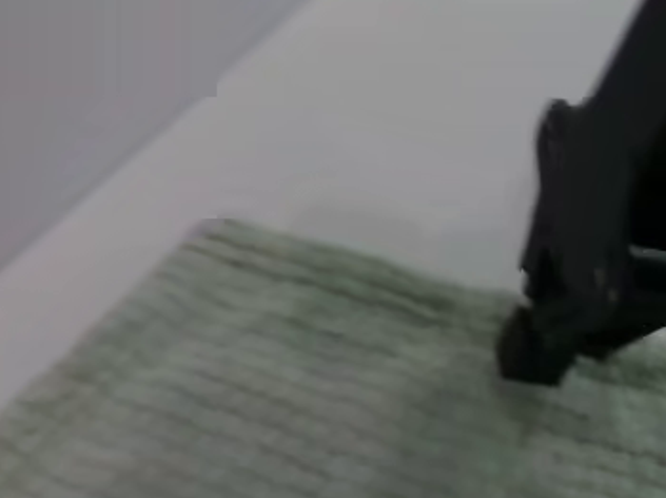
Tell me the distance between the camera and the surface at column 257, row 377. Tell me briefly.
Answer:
I'd say 388mm.
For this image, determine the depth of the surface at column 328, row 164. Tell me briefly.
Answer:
Around 489mm.
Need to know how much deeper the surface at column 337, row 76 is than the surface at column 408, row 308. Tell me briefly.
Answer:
by 138mm
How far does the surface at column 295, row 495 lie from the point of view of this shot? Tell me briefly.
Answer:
The depth is 347mm.
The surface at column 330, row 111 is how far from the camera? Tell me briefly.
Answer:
I'd estimate 521mm.
